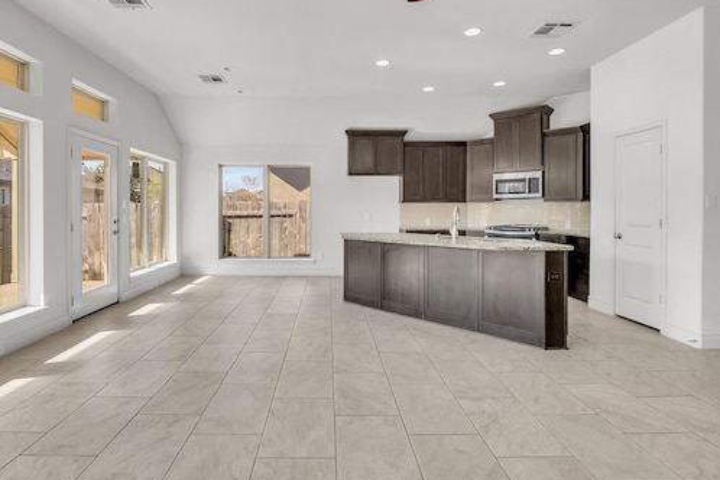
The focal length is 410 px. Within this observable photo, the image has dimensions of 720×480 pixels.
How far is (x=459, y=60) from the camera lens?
4.87 metres

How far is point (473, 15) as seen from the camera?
12.2 feet

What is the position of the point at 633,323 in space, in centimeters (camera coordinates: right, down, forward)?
(295, 88, 477)

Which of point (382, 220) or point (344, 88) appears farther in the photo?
point (382, 220)

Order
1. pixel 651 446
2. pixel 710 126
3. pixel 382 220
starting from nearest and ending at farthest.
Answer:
pixel 651 446, pixel 710 126, pixel 382 220

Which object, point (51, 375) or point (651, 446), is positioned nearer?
point (651, 446)

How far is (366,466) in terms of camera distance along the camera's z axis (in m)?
2.06

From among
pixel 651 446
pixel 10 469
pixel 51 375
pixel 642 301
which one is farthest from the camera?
pixel 642 301

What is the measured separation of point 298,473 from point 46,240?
3473 mm

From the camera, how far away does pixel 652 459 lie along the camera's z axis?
2.26m

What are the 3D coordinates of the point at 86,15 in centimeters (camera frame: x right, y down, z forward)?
(-253, -208, 343)

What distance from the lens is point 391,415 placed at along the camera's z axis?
2.57 m

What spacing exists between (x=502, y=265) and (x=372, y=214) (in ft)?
12.9

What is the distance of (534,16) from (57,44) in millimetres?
4651

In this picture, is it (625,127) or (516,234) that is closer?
(625,127)

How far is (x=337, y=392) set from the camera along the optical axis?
285 centimetres

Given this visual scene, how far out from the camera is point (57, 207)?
12.7 ft

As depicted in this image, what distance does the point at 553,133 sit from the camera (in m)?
6.27

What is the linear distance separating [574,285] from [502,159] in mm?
2258

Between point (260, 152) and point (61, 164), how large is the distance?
156 inches

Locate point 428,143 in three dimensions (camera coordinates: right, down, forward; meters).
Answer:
(1.24, -1.79, 7.56)

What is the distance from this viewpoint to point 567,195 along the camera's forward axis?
6.08 metres

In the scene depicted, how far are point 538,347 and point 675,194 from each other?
201 cm
